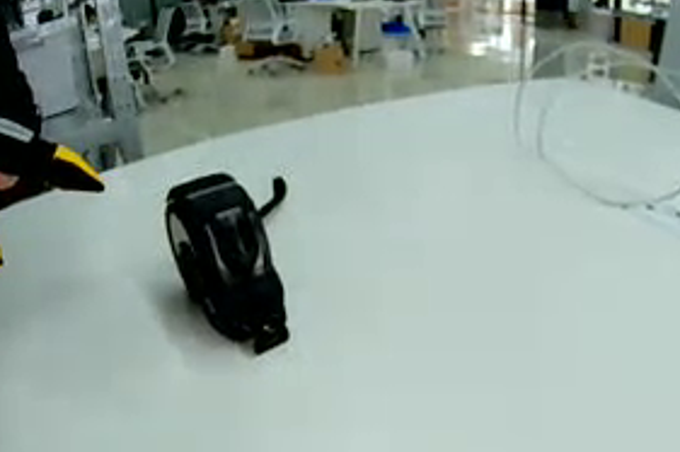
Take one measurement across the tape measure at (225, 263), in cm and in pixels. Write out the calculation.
Actual size: about 10.1 cm
Edges: (224, 172), (227, 337)
Apparent size = sqrt((227 - 224)^2 + (337 - 172)^2) = 165 px
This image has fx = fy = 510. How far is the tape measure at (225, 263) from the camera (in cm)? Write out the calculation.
Depth = focal length * actual size / apparent size = 510 * 10.1 / 165 = 31.2 cm
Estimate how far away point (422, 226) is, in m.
0.400
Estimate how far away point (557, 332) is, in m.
0.279
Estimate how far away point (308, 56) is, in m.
4.364
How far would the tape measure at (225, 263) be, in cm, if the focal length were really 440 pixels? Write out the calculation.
Depth = focal length * actual size / apparent size = 440 * 10.1 / 165 = 26.9 cm
